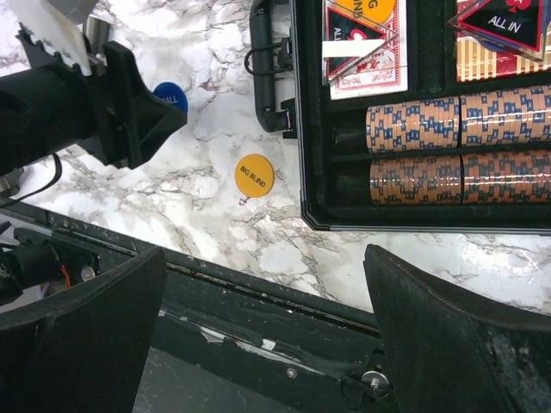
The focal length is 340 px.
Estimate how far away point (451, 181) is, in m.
0.256
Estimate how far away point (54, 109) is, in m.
0.224
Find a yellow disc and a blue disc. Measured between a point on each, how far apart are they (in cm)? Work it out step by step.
Yellow disc: pixel (255, 175), depth ≈ 37.2 cm
Blue disc: pixel (167, 90), depth ≈ 34.4 cm
Gap across the image ≈ 12.2 cm
Depth gap = 37.2 - 34.4 = 2.8 cm
Straight-line distance = √(gap across the image² + depth gap²) = √(12.2² + 2.8²) = 12.5 cm
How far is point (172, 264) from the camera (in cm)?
45.2
